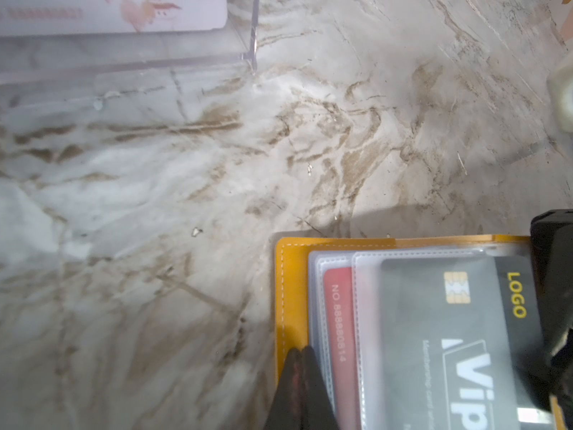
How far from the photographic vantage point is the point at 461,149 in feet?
0.638

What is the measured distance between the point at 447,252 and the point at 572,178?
0.340 metres

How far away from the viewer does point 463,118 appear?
21.1 cm

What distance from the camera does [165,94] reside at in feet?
0.363

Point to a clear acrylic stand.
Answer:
(109,56)

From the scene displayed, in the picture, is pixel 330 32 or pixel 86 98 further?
pixel 330 32

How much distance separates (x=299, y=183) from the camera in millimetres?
124

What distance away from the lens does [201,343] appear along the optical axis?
0.089 meters

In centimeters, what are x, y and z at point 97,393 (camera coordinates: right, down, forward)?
(-5.7, 5.1, 7.5)

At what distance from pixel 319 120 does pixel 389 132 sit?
0.056 meters

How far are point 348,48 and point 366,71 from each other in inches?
0.76

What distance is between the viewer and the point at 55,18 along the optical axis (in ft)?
0.294

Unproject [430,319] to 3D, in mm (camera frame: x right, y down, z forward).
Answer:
(57, 38, 90)

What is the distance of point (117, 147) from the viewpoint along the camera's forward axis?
97 mm

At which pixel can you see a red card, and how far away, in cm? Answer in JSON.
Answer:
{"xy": [339, 316], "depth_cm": 9.3}

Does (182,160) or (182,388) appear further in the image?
(182,160)

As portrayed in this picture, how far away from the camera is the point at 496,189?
0.200 meters

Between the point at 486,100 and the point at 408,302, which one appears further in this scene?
the point at 486,100

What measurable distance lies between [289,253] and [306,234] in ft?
0.049
